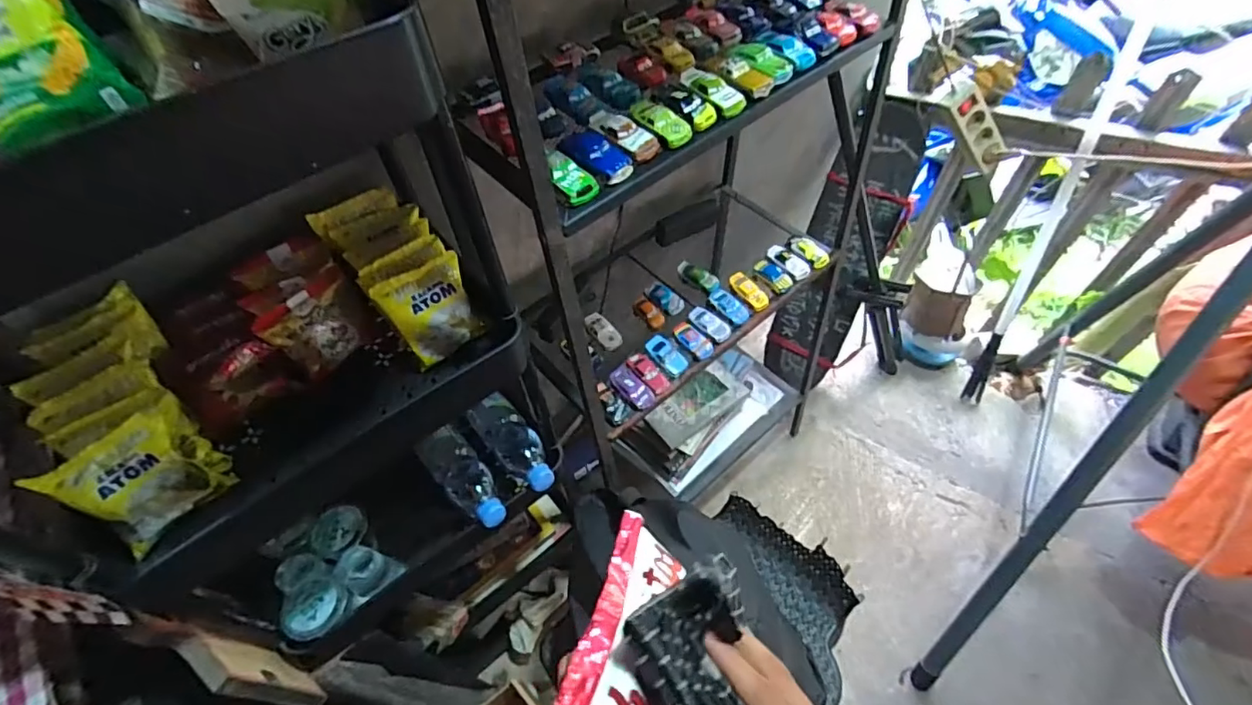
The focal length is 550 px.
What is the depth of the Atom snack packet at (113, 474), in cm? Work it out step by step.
Edges: (16, 484), (237, 480)
True span ≈ 19.3 cm
Span in pixels = √((237 − 16)² + (484 − 480)²) = 221 px
Depth = focal length × true span ÷ span in pixels = 550 × 19.3 ÷ 221 = 48.0 cm
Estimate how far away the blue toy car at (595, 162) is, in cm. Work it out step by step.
Edges: (570, 134), (628, 178)
True span ≈ 7.3 cm
Span in pixels = √((628 − 570)² + (178 − 134)²) = 73 px
Depth = focal length × true span ÷ span in pixels = 550 × 7.3 ÷ 73 = 55.0 cm
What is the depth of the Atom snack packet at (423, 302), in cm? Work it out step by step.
Edges: (370, 300), (457, 257)
True span ≈ 10.3 cm
Span in pixels = √((457 − 370)² + (300 − 257)²) = 97 px
Depth = focal length × true span ÷ span in pixels = 550 × 10.3 ÷ 97 = 58.4 cm
